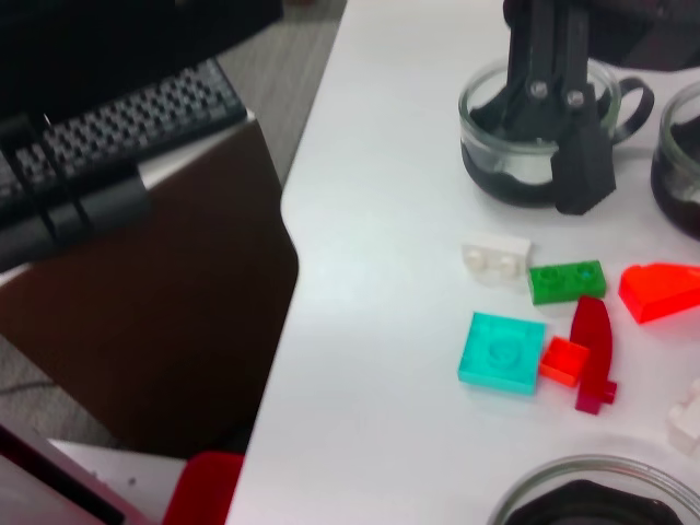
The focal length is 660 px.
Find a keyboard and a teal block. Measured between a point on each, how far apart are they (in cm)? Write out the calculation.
Keyboard: at (132, 115), depth ≈ 74.8 cm
Teal block: at (502, 352), depth ≈ 28.2 cm
Gap in the image plane ≈ 37.5 cm
Depth gap = 74.8 − 28.2 = 46.6 cm
Straight-line distance = √(gap in the image plane² + depth gap²) = √(37.5² + 46.6²) = 59.8 cm
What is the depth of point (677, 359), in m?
0.274
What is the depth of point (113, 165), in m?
0.705
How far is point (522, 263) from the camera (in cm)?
31.0
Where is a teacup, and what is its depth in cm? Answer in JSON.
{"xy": [518, 166], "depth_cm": 30.8}
